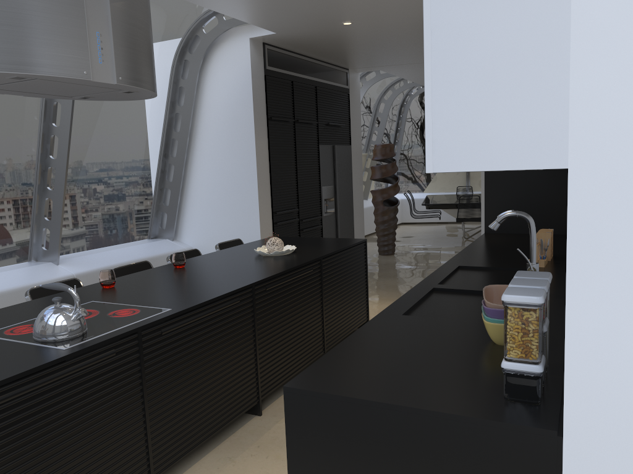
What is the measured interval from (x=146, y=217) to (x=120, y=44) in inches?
169

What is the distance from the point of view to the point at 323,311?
4223mm

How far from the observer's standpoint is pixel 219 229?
6.32 m

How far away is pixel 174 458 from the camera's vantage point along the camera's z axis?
8.98 feet

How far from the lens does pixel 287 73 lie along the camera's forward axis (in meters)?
6.46

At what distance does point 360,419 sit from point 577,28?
1193mm

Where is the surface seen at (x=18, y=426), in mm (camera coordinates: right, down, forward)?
(-1072, 683, 1970)

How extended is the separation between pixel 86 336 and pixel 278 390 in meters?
1.74

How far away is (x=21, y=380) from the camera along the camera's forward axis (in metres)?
1.98

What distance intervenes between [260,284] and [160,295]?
62 centimetres

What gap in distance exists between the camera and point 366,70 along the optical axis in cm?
812

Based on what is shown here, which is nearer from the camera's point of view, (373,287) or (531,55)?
(531,55)

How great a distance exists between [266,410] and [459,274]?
58.9 inches

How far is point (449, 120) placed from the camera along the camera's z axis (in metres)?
1.41

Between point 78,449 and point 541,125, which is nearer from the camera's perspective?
point 541,125

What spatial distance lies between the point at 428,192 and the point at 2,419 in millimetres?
12334

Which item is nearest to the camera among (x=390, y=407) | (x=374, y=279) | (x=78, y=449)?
(x=390, y=407)

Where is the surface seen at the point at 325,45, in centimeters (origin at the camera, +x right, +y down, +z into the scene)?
(10, -221, 630)

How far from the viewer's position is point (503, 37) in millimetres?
1323

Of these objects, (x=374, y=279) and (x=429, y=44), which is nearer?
(x=429, y=44)

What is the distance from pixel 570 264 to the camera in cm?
133

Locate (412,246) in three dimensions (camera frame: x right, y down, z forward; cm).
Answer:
(173, 17, 989)

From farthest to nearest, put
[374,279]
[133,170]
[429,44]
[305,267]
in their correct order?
[374,279], [133,170], [305,267], [429,44]
